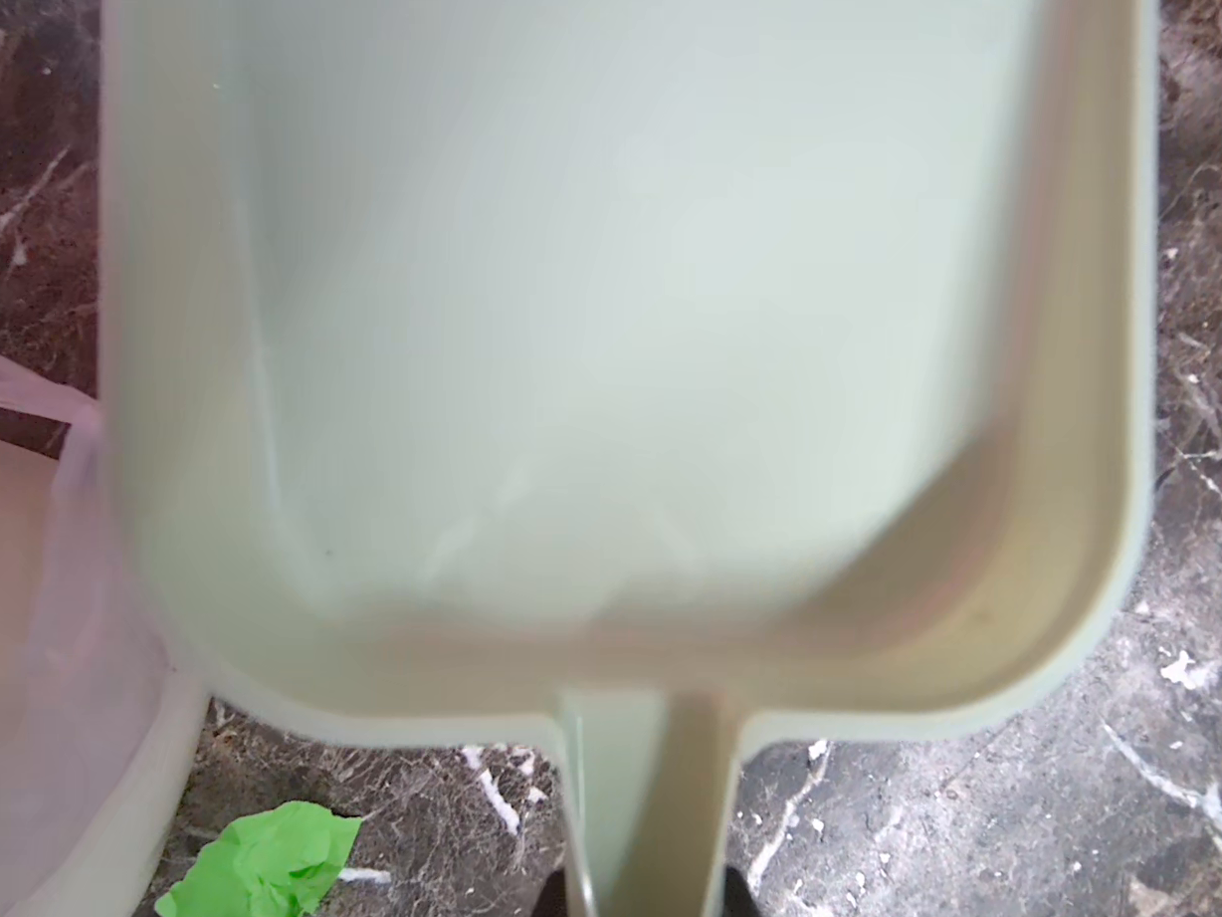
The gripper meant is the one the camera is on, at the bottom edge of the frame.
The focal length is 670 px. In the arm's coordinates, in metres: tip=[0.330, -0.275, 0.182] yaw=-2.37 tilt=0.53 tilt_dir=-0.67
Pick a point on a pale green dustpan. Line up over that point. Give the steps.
Pale green dustpan: at (617, 306)
Going straight down, the gripper lands at: (639, 910)
Gap right in the picture ~ -0.003 m
Gap up in the picture ~ 0.080 m
Picture right, in the arm's axes = (cos(yaw), sin(yaw)) = (cos(-2.37), sin(-2.37)) = (-0.717, -0.697)
Picture up, in the arm's axes = (-sin(yaw), cos(yaw)) = (0.697, -0.717)
Move = gap right * picture right + gap up * picture up = -0.003 * (-0.717, -0.697) + 0.080 * (0.697, -0.717) = (0.058, -0.055) m
Goal = tip + move = (0.330, -0.275) + (0.058, -0.055) = (0.388, -0.330) m
Distance to move = sqrt(0.058**2 + (-0.055)**2) = 0.080 m
Lined up already (within 0.02 m)? 0.080 >= 0.02, so no
